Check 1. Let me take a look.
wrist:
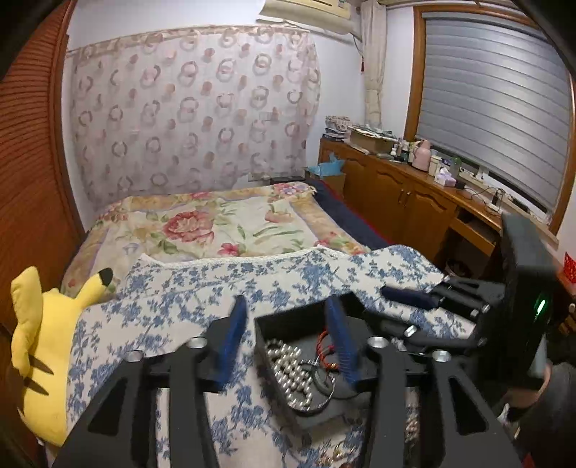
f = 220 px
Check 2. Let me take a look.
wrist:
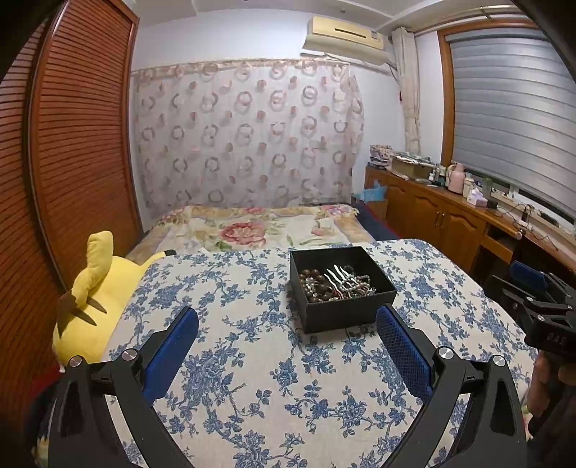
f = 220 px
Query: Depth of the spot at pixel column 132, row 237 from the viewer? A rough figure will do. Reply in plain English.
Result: Maybe 106 cm.
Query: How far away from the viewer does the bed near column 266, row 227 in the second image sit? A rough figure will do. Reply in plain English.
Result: I'd say 128 cm.
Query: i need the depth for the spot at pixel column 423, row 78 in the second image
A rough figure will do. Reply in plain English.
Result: It's about 145 cm away.
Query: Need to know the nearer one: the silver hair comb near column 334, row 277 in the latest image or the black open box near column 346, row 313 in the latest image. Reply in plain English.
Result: The black open box is closest.
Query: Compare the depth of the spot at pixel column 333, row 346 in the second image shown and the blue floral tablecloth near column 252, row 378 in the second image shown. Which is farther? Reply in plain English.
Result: The spot at pixel column 333, row 346 in the second image shown is further away.
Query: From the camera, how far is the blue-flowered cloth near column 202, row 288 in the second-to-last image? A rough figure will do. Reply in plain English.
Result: Roughly 32 cm from the viewpoint.
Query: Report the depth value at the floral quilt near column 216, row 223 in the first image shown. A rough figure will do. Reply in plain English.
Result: The camera is 102 cm from the floral quilt near column 216, row 223 in the first image shown.
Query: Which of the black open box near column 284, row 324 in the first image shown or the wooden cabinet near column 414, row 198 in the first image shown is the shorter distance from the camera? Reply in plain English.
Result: The black open box, I think.
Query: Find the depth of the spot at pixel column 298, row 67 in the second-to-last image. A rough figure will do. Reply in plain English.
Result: Estimated at 156 cm.
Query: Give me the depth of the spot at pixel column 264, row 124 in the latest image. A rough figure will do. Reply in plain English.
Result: The depth is 187 cm.
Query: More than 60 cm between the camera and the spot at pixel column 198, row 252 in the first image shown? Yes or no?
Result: Yes
